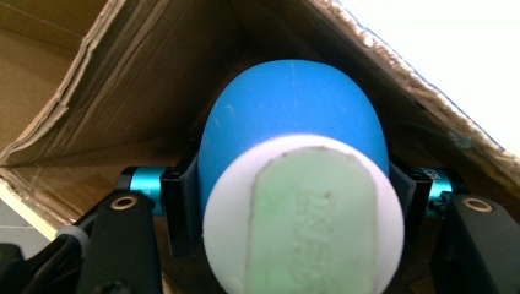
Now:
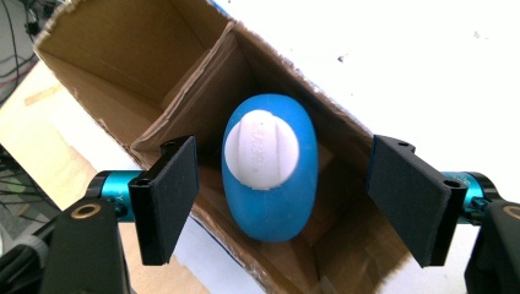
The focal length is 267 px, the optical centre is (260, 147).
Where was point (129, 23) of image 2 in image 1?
out of view
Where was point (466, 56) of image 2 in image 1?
out of view
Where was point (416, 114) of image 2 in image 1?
[459, 65]
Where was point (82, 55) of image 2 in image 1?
out of view
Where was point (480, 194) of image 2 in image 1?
on the gripper
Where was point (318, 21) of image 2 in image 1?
out of view
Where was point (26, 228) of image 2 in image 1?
hidden
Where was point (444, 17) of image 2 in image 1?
out of view
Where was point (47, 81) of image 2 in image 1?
out of view
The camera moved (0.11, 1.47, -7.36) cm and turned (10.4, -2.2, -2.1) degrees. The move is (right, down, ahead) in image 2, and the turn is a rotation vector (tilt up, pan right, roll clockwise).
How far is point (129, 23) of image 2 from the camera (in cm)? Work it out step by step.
Same point in image 1: out of view, so can't triangulate
Estimated depth: about 21.9 cm
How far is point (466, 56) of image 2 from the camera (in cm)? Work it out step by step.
Same point in image 1: out of view, so can't triangulate
Estimated depth: about 28.8 cm
